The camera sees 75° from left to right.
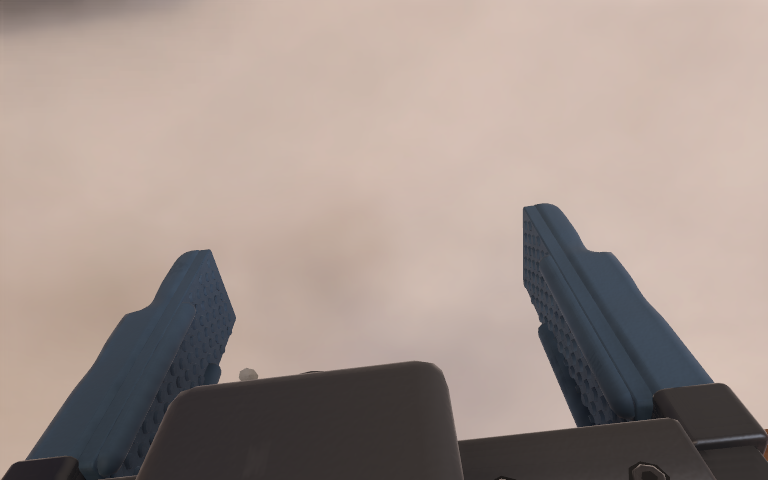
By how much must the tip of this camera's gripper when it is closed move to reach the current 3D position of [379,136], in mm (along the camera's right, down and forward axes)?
(2, -51, 50)

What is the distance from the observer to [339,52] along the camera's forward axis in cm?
19.1

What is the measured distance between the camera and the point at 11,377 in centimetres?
27.4

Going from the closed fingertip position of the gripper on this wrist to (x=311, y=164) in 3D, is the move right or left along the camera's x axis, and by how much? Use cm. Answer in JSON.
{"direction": "left", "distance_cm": 2.7}

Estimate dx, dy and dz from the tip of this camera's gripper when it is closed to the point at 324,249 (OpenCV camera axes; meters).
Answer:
(-0.024, -0.004, 0.077)

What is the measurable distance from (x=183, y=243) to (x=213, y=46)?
9.1 centimetres

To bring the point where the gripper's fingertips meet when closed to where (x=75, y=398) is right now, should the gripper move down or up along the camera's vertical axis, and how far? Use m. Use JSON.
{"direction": "down", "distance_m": 0.025}

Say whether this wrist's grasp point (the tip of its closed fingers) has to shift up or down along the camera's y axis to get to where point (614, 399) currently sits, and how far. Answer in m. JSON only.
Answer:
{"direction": "down", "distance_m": 0.020}

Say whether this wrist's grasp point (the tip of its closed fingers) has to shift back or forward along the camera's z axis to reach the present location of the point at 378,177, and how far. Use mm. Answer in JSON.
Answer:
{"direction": "forward", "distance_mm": 59}

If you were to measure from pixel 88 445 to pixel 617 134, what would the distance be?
208 mm

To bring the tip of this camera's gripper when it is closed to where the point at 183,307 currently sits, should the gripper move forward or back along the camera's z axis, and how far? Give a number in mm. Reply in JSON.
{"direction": "back", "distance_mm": 29}

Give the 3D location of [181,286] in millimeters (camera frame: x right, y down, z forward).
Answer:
(-55, 13, 137)

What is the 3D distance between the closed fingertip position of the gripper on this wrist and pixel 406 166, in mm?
70

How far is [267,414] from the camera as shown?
0.169ft

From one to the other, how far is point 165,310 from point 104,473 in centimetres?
4.4

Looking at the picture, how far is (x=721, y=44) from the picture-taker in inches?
7.52

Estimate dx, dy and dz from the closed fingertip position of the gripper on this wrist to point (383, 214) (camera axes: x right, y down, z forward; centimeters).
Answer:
(0.4, -2.0, 6.8)

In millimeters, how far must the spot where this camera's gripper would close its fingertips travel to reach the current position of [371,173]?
69

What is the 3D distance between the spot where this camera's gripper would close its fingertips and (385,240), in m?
0.075

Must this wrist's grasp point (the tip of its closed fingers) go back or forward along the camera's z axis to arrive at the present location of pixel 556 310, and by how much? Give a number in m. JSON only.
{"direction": "back", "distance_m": 0.032}
